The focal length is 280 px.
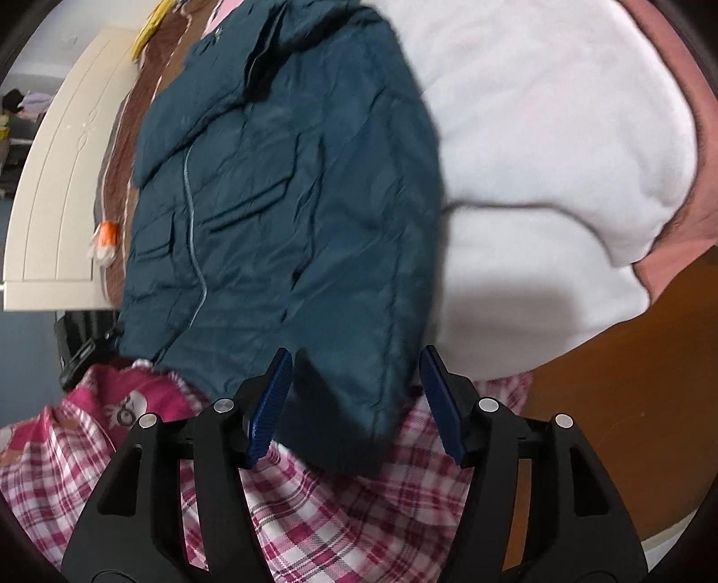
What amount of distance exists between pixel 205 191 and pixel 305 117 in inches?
5.48

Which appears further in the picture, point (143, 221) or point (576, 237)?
point (143, 221)

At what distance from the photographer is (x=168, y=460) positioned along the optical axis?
0.178 feet

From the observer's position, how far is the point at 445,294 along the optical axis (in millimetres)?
151

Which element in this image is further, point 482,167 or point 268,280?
point 268,280

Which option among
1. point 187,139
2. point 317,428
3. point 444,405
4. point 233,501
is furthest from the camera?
point 187,139

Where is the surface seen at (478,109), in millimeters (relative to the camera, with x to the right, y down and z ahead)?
(85, -122, 145)

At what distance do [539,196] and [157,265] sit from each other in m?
0.433

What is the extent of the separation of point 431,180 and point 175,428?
0.166 meters

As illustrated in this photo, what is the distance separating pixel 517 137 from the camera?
0.423ft

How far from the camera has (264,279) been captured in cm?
20.7

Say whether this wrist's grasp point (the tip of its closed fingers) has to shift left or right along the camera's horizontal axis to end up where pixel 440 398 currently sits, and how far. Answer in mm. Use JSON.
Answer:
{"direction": "right", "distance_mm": 29}

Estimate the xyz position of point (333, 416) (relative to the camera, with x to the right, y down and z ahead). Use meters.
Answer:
(-0.011, 0.061, 0.118)

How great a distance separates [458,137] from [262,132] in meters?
0.175

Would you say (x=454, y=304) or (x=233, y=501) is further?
(x=454, y=304)

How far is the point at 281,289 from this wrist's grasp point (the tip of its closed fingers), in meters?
0.093

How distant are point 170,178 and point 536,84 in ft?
1.439

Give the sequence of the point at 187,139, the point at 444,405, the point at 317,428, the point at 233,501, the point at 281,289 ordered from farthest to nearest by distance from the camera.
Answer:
1. the point at 187,139
2. the point at 281,289
3. the point at 317,428
4. the point at 444,405
5. the point at 233,501

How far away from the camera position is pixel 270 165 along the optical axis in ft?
0.687

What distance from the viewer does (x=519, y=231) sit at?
13.4cm

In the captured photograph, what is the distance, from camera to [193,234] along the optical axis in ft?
0.864

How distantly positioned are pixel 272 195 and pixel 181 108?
0.245 metres

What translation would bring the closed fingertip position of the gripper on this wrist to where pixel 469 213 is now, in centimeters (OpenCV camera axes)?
(6.7, -8.1, 2.1)

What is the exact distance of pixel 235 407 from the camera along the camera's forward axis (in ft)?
0.239

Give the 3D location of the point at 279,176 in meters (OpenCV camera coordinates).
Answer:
(-0.062, -0.090, 0.203)

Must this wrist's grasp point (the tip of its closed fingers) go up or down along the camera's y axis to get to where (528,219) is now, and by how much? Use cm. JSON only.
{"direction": "up", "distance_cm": 7.6}

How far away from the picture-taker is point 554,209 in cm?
12.4
